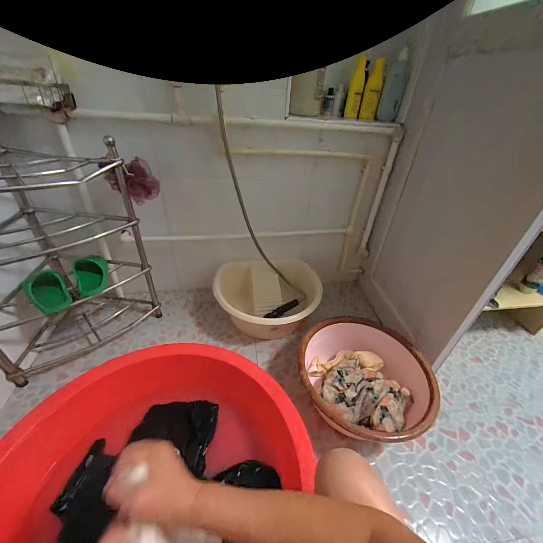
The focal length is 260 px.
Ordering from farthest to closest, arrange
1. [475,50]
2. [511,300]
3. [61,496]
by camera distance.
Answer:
1. [511,300]
2. [475,50]
3. [61,496]

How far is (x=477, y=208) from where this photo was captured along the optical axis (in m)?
0.711

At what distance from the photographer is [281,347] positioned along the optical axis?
994 millimetres

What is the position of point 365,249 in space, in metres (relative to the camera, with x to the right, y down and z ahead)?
(0.438, -0.103, 1.207)

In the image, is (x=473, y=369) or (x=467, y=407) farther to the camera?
(x=473, y=369)

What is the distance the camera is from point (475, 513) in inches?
25.91

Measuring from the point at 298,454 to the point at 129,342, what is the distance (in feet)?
2.402

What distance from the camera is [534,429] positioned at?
2.776 ft

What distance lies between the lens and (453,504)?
2.189ft

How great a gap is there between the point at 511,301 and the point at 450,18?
3.591ft

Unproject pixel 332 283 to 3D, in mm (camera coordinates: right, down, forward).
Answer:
(292, 58, 1234)

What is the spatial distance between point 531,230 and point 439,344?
51.8cm

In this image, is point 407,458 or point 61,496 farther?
point 407,458

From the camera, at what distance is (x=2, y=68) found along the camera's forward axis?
0.686m

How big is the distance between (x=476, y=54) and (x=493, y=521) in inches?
47.36

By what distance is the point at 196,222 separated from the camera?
104.0 cm

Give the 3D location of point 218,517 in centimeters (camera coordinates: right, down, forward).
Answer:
(-5.8, 26.7, 27.9)

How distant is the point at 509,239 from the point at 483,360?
2.202 feet

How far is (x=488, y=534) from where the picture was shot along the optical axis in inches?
24.84

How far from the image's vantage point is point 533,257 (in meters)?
1.031

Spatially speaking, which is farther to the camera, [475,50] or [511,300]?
[511,300]

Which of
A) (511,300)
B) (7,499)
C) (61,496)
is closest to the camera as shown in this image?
(7,499)

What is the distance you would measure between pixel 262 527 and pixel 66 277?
1.068 meters
